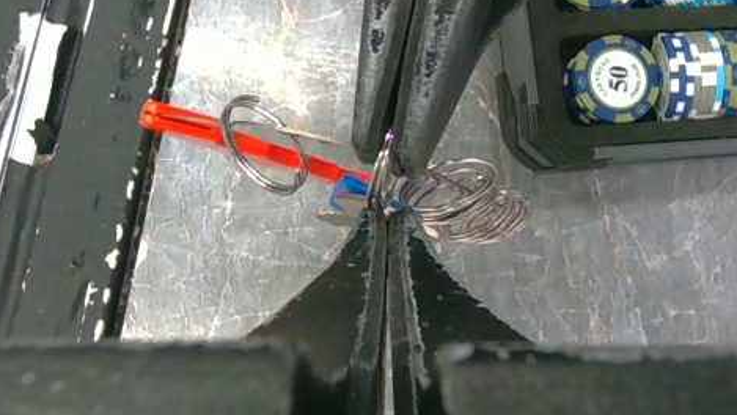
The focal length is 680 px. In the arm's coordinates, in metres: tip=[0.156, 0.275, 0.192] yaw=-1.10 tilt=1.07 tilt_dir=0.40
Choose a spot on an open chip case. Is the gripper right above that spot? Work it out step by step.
Open chip case: at (707, 142)
Going straight down, the gripper lands at: (344, 244)
Offset right in the image ~ 0.159 m
Offset up in the image ~ 0.045 m
Image right, in the arm's axes = (cos(yaw), sin(yaw)) = (cos(-1.10), sin(-1.10)) = (0.454, -0.891)
Image up, in the arm's axes = (-sin(yaw), cos(yaw)) = (0.891, 0.454)
Move = offset right * image right + offset up * image up = 0.159 * (0.454, -0.891) + 0.045 * (0.891, 0.454) = (0.112, -0.121) m
New position = tip + move = (0.156, 0.275) + (0.112, -0.121) = (0.268, 0.154) m
Length of the move = sqrt(0.112**2 + (-0.121)**2) = 0.165 m
Lined up (within 0.02 m)? 0.165 >= 0.02, so no
